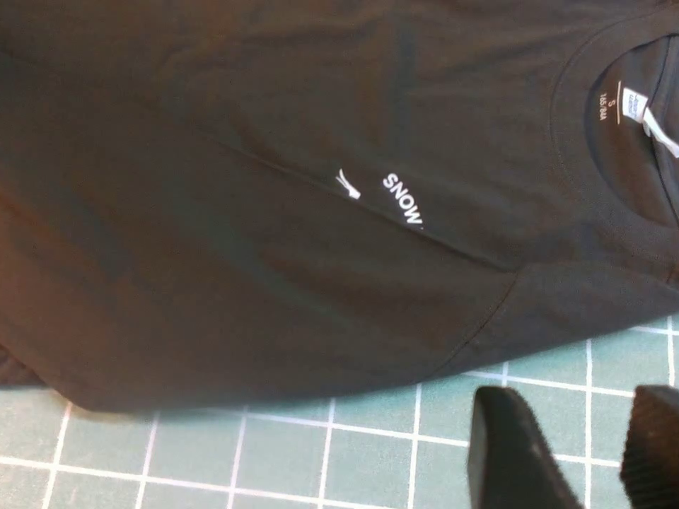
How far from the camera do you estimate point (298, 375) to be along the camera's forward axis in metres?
0.353

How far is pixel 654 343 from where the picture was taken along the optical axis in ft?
1.156

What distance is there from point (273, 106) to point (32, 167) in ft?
0.503

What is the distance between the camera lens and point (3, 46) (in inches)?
16.98

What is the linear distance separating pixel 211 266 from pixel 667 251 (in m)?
0.261

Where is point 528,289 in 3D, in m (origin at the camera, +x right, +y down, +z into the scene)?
(0.107, 0.020, 0.362)

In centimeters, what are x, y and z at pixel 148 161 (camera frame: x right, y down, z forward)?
(-11.8, -5.7, 39.9)

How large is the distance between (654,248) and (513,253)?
0.260 ft

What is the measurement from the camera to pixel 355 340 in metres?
0.358

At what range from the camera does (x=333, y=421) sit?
34.7 centimetres

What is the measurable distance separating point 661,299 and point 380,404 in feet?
0.545

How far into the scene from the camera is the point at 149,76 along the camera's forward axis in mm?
419

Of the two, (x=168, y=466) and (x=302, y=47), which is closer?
(x=168, y=466)

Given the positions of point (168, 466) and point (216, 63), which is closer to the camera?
point (168, 466)

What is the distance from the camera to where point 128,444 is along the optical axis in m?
0.347

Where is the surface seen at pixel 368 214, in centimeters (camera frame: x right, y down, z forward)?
(1.7, -2.4, 38.3)

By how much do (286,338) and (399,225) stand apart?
0.094 metres

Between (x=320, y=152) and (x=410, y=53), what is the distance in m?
0.091

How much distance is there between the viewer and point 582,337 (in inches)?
13.94

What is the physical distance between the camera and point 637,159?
38.4cm
